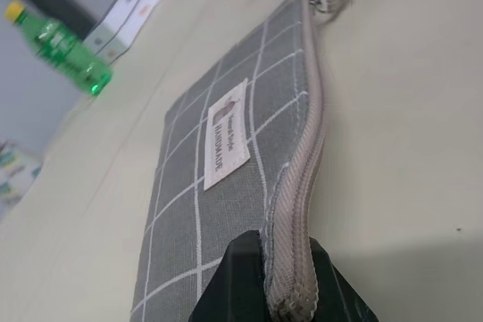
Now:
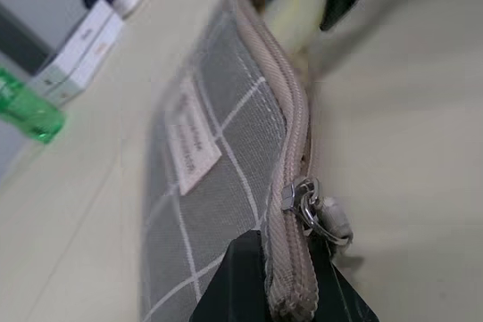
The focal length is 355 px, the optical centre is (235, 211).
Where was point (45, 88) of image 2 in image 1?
[95, 47]
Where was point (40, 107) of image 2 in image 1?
[92, 61]
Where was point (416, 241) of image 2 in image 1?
[396, 63]
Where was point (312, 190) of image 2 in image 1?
moved
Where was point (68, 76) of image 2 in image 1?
[115, 34]
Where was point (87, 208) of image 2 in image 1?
[135, 127]
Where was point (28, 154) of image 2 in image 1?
[80, 107]
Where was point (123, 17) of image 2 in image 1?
out of view
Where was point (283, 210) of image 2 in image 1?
moved
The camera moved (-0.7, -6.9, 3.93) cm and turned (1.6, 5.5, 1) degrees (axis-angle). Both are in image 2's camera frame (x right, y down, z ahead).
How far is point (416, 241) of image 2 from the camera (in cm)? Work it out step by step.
Same point in image 1: (396, 63)
Lens distortion: small
Without the rotation = (396, 63) rotated by (-1.6, -5.5, -1) degrees = (353, 77)
Parallax in y = 77 − 241 = -164 px
Pixels from centre = 77 − 211 = -134 px
Depth = (focal length × move down − pixels from centre × move ahead) / parallax = (355 × (-6.9) − (-134) × 3.93) / (-164) = (-2449.5 − (-526.62)) / (-164) = -1922.88 / (-164) = 11.7 cm
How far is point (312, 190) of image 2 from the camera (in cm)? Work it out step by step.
Same point in image 1: it moved, so can't triangulate
Depth by eye ≈ 8.0 cm
